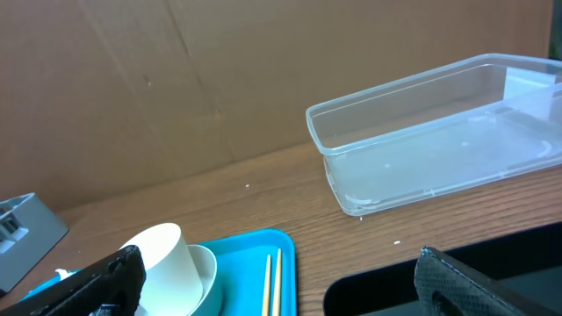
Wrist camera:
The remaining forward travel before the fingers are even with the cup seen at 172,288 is 0.128 m.
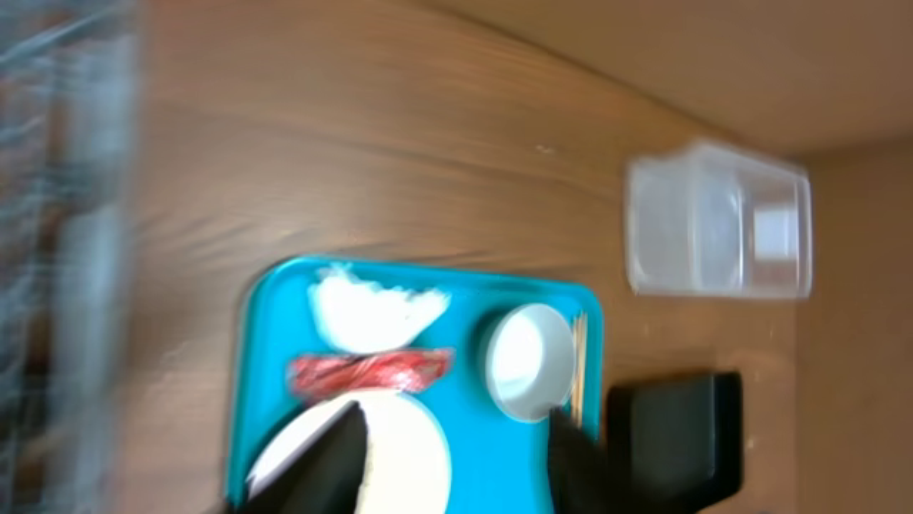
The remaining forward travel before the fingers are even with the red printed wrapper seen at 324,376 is 0.239 m.
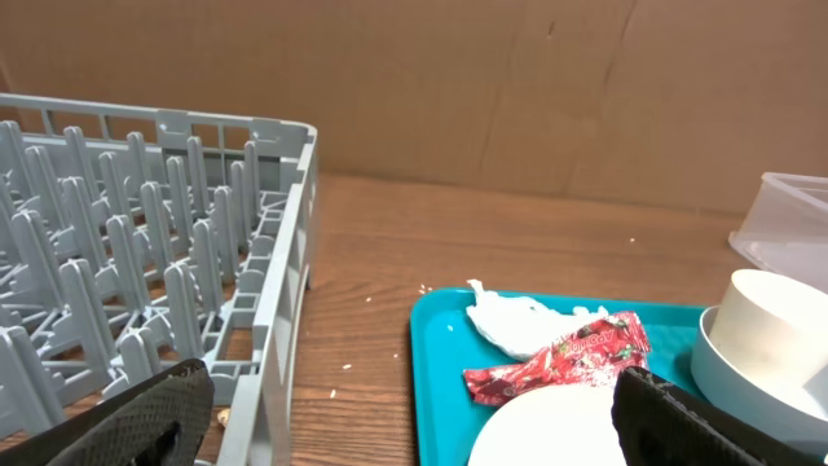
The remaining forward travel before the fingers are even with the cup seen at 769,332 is 0.158 m.
